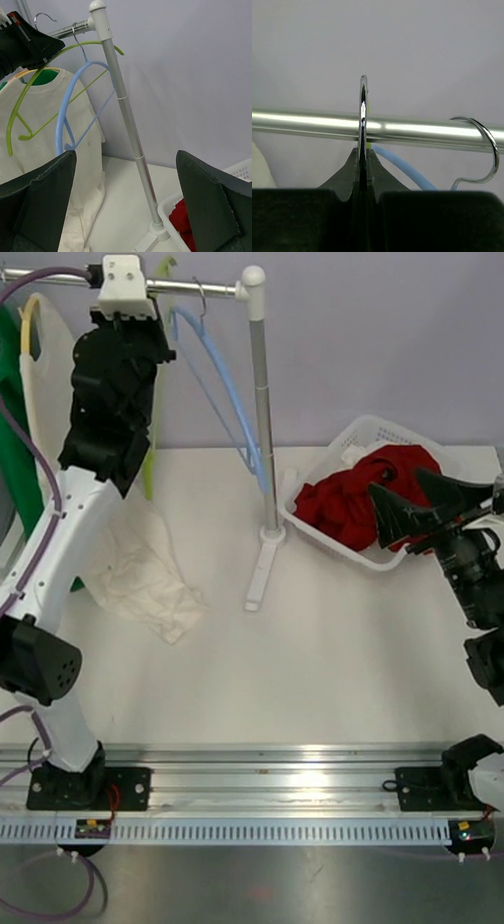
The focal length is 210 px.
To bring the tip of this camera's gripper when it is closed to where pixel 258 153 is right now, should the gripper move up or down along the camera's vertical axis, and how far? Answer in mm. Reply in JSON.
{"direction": "down", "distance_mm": 34}

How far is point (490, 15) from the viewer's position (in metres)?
0.34

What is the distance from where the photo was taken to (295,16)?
318mm

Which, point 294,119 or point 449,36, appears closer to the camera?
point 294,119

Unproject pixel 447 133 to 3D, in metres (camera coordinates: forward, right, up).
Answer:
(0.131, 0.044, -0.005)

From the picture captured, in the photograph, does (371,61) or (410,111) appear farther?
(410,111)

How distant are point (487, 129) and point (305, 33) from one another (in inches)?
12.39

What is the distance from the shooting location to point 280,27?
1.058ft

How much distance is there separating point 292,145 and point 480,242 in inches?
18.08

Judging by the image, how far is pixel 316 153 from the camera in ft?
1.50

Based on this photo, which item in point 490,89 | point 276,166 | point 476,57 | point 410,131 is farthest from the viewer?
point 276,166

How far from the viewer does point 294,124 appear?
13.6cm

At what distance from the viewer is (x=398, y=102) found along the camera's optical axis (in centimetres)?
40.9

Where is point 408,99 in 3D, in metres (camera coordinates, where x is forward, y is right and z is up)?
(0.407, 0.060, 0.052)

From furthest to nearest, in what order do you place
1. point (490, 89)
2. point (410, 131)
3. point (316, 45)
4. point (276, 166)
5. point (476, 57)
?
1. point (276, 166)
2. point (490, 89)
3. point (476, 57)
4. point (316, 45)
5. point (410, 131)

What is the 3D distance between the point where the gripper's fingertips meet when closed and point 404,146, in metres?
0.33

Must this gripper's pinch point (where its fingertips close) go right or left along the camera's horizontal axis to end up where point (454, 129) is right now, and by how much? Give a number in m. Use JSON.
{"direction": "right", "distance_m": 0.057}

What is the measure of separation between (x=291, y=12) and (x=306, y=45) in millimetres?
52

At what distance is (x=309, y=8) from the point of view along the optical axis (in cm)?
31.4

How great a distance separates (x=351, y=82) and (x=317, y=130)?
0.845ft

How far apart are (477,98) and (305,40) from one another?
341 mm

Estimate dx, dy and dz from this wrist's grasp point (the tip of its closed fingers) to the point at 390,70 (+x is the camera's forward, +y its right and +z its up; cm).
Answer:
(22.5, 3.2, 12.1)

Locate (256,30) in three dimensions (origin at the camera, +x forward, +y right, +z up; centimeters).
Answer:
(32.2, -19.7, 15.5)

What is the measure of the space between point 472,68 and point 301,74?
1.028 ft

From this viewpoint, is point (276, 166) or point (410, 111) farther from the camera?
point (276, 166)

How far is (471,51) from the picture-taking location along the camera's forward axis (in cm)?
36.8

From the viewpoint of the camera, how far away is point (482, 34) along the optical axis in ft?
1.16
